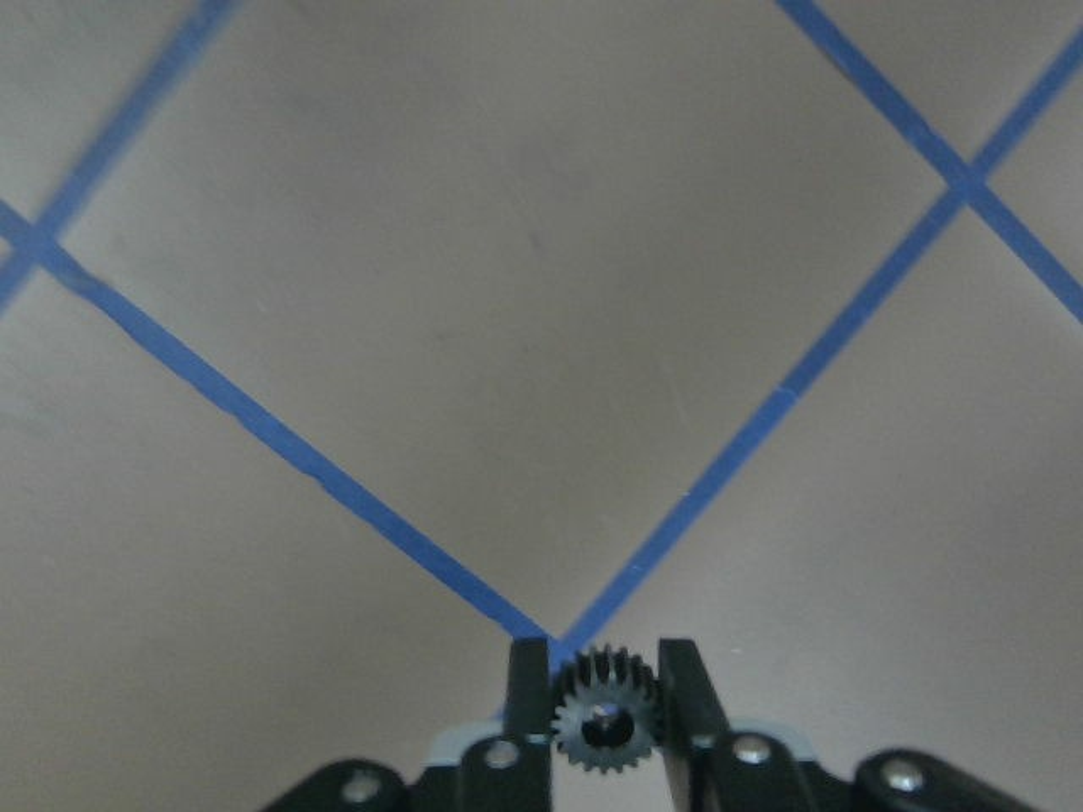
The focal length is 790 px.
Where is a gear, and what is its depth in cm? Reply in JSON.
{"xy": [606, 719], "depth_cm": 13.9}
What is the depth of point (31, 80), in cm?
26.1
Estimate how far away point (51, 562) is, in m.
0.284
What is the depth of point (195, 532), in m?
0.287
